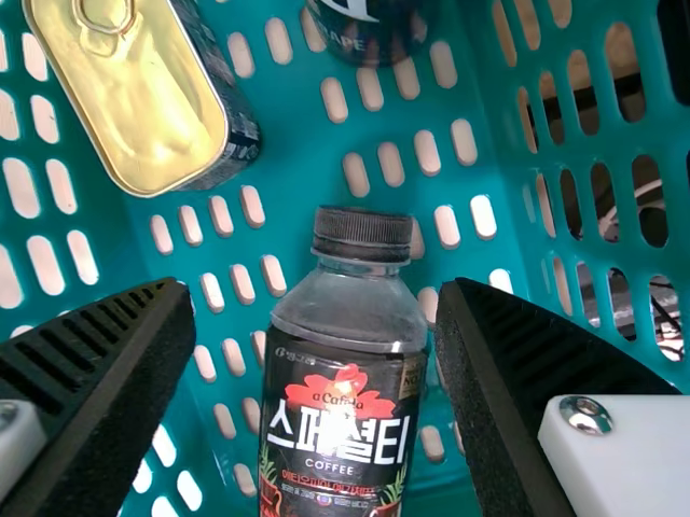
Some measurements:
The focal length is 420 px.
[request] Work out how far the surface at (x=671, y=352) is from the camera's viewpoint.
A: 263mm
B: 122mm
[reply] B
[request] Taking depth into account, what's the distance between the surface at (x=671, y=352) and the surface at (x=458, y=330)?
A: 115mm
B: 73mm
C: 47mm
D: 181mm
[reply] B
[request] Camera distance of the surface at (x=100, y=30)?
A: 162mm
B: 665mm
C: 328mm
D: 80mm
[reply] A
[request] How far back from the lens is the surface at (x=667, y=214)?
A: 58mm
B: 105mm
C: 32mm
[reply] B
